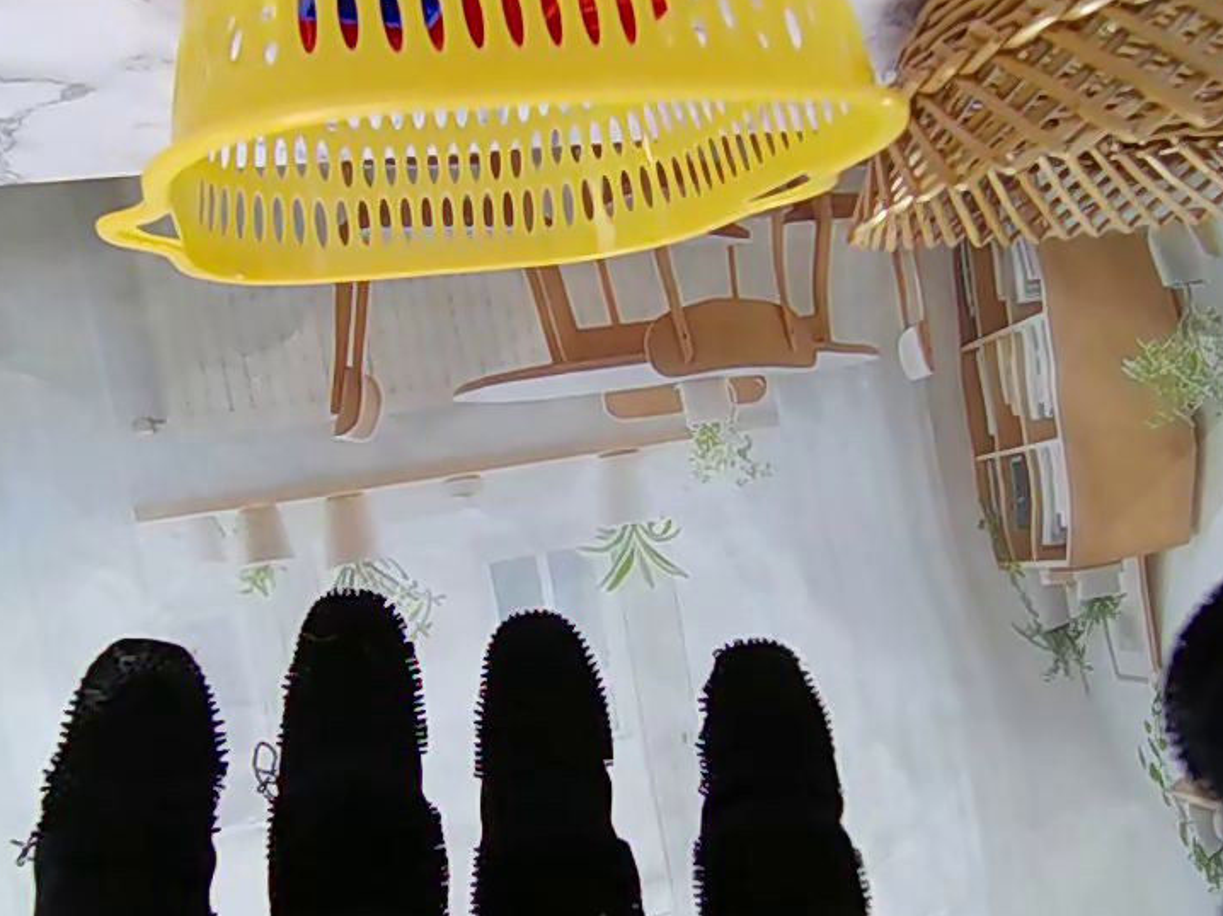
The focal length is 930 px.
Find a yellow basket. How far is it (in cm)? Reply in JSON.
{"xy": [488, 103], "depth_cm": 15.7}
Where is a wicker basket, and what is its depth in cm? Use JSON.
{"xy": [1154, 85], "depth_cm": 23.7}
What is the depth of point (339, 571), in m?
0.656
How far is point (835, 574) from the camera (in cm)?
79.4
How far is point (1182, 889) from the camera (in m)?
1.021
